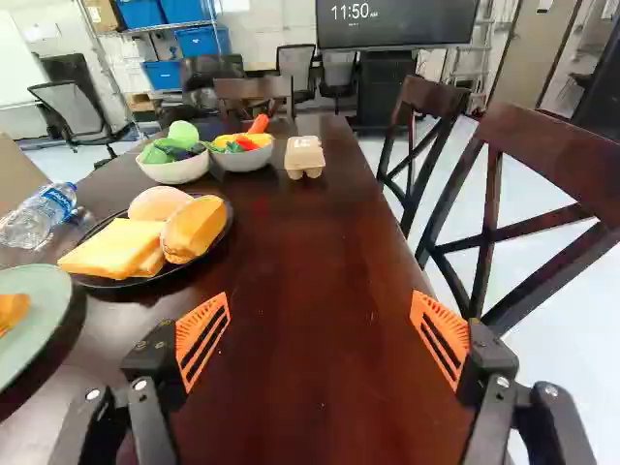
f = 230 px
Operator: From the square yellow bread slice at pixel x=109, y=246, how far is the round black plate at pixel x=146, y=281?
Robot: Approximately 8.3 cm.
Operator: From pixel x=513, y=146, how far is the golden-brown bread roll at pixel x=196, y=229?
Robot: Approximately 59.1 cm.
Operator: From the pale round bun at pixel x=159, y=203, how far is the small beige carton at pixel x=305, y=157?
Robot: Approximately 31.1 cm.
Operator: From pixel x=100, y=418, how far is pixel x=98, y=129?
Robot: Approximately 323.2 cm.
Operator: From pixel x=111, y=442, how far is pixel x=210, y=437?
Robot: Approximately 12.6 cm.
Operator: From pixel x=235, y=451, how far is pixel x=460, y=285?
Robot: Approximately 60.0 cm.
